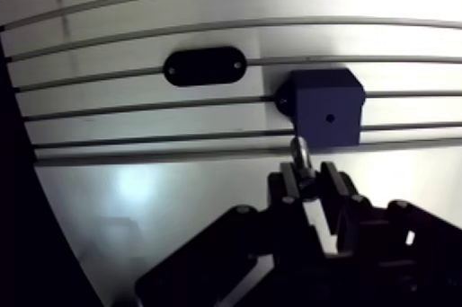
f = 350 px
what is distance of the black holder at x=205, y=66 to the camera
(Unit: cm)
Somewhere near 40.7 centimetres.

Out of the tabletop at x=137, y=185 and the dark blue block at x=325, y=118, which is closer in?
Going with the dark blue block.

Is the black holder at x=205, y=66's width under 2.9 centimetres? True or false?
false

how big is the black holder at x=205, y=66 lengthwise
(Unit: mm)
105 millimetres, roughly.

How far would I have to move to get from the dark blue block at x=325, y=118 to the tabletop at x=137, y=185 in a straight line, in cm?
Around 29.6 centimetres.

